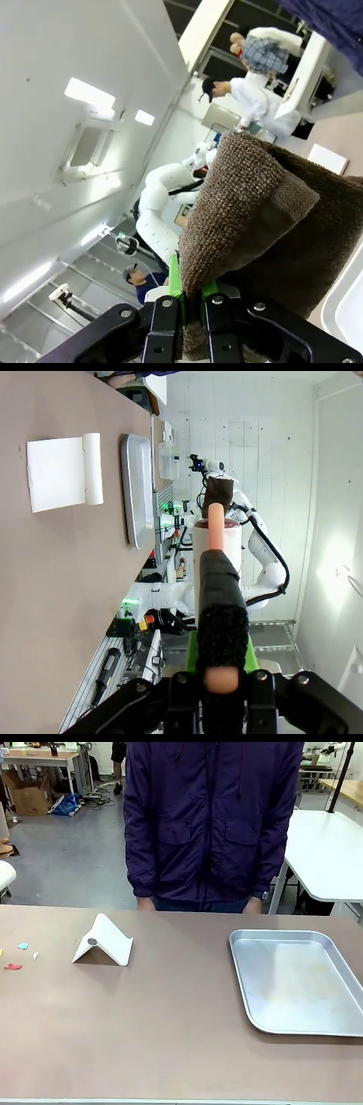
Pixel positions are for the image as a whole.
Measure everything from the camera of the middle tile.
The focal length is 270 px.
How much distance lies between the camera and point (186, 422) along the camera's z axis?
3632mm

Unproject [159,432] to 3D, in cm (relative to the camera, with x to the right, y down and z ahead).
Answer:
(-19.2, -98.0, 210.5)

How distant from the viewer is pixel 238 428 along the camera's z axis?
11.658ft

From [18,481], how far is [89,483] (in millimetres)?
107

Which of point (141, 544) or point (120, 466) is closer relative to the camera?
point (120, 466)

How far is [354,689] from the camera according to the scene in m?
2.24

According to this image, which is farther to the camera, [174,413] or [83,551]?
[174,413]

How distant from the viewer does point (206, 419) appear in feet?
11.74

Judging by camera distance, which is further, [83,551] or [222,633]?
[83,551]

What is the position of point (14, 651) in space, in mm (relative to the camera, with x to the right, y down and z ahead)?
(-221, 128, 298)

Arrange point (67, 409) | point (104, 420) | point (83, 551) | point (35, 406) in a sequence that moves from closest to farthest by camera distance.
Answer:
point (35, 406)
point (67, 409)
point (83, 551)
point (104, 420)

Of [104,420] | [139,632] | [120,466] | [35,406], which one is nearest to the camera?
[35,406]

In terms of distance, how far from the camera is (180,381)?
3.48m

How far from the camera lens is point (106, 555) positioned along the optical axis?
657mm

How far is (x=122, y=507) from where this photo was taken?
30.44 inches

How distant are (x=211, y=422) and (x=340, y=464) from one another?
1.86 metres

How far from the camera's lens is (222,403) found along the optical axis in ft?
11.44

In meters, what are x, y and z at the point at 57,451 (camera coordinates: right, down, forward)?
(-0.179, -0.146, 0.350)

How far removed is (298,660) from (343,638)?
1.12 metres

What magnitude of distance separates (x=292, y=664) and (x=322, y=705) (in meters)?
4.06

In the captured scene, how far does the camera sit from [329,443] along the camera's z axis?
3019 millimetres

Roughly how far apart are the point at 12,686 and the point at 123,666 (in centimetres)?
89.1

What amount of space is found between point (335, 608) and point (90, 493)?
328.3 centimetres
